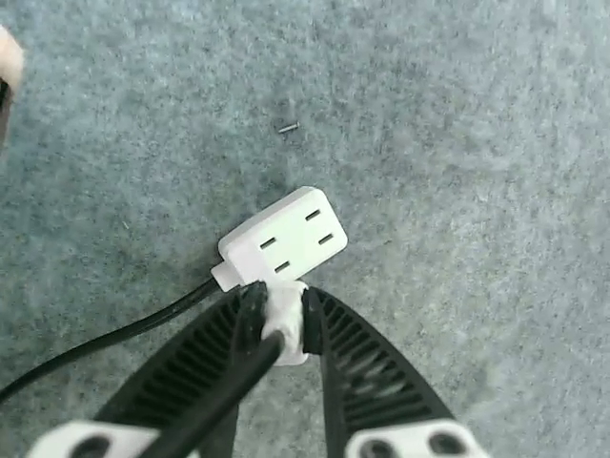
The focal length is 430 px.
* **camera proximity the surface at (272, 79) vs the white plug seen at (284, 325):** the white plug seen at (284, 325)
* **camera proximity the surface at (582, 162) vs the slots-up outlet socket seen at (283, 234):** the slots-up outlet socket seen at (283, 234)
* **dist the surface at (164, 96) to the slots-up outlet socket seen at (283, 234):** 0.071 meters
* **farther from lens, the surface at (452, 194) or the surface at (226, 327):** the surface at (452, 194)
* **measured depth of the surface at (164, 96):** 0.169 meters
